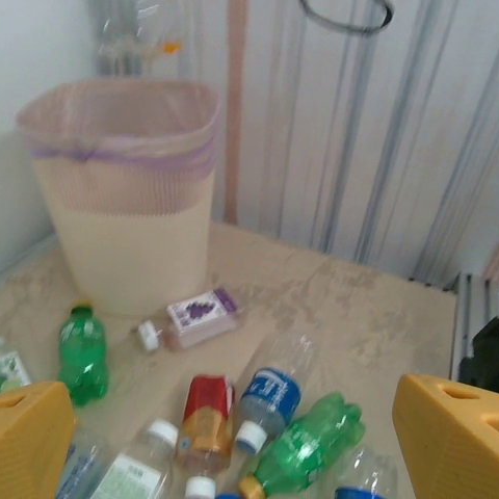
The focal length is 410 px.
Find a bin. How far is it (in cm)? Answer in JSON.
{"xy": [121, 208], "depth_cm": 51.2}
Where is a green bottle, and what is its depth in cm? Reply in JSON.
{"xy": [82, 353], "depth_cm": 51.1}
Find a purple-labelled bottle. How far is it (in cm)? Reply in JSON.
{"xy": [199, 317], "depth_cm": 58.5}
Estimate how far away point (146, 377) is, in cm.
54.9
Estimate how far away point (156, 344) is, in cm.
56.6
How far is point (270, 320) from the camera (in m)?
0.638
